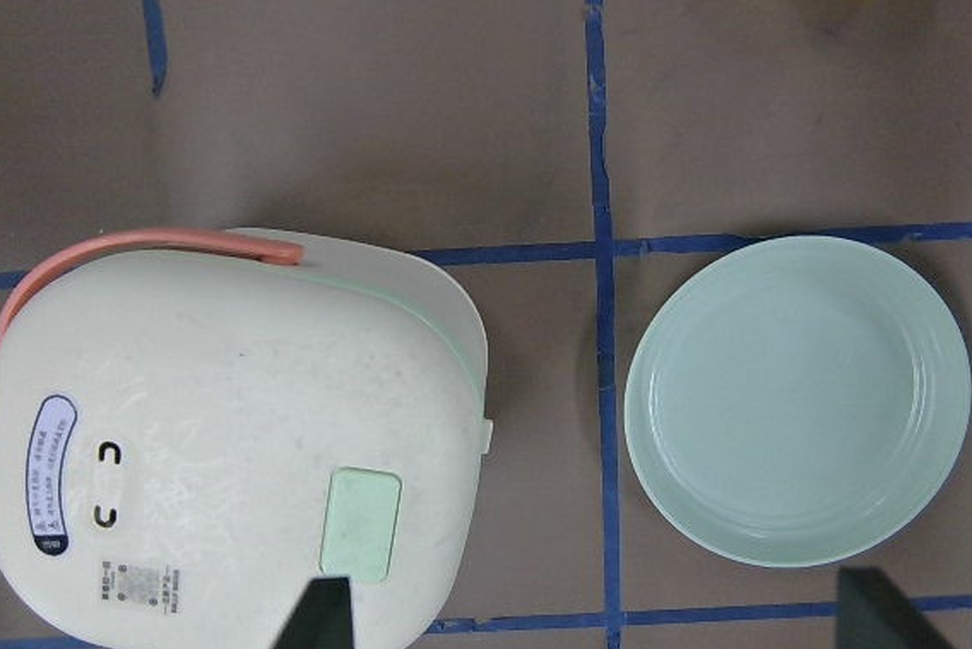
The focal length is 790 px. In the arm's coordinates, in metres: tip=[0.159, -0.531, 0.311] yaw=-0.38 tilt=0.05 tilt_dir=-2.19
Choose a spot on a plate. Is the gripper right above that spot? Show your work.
Plate: at (798, 391)
Where the gripper would land: (558, 327)
Offset right in the image ≈ 0.141 m
Offset up in the image ≈ -0.041 m
Image right, in the arm's axes = (cos(yaw), sin(yaw)) = (cos(-0.38), sin(-0.38)) = (0.929, -0.371)
Image up, in the arm's axes = (-sin(yaw), cos(yaw)) = (0.371, 0.929)
Move = offset right * image right + offset up * image up = 0.141 * (0.929, -0.371) + (-0.041) * (0.371, 0.929) = (0.116, -0.090) m
Goal = tip + move = (0.159, -0.531) + (0.116, -0.090) = (0.275, -0.621) m
Distance to move = sqrt(0.116^2 + (-0.090)^2) = 0.147 m
Lined up (within 0.02 m)? 0.147 >= 0.02, so no
